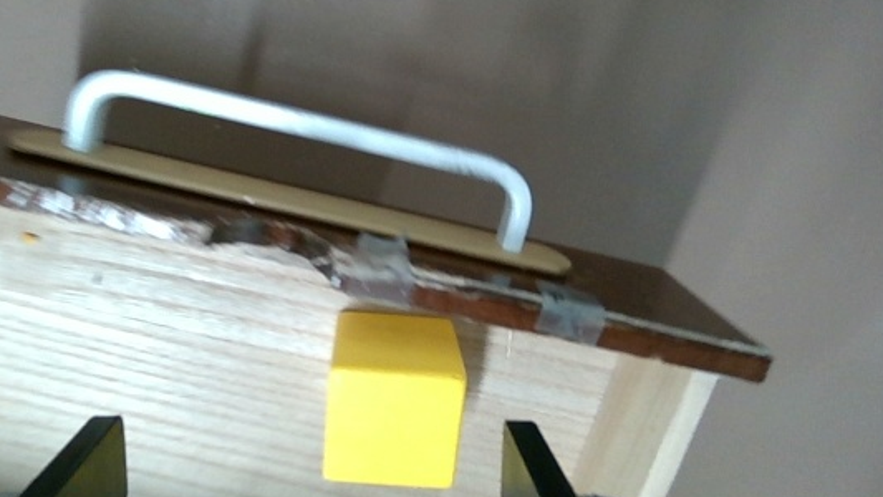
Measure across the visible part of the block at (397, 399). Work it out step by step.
Physical span: about 5.1 cm
Opposite edges: (326, 394), (465, 404)
Apparent span = sqrt((465 - 326)^2 + (404 - 394)^2) = 139 px
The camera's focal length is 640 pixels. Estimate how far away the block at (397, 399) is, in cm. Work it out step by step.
Distance = focal length * physical span / apparent span = 640 * 5.1 / 139 = 23.5 cm
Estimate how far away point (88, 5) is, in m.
0.35
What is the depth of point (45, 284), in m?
0.27
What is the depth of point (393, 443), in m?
0.24
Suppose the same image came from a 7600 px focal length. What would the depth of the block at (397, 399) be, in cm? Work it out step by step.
Distance = focal length * physical span / apparent span = 7600 * 5.1 / 139 = 278.8 cm
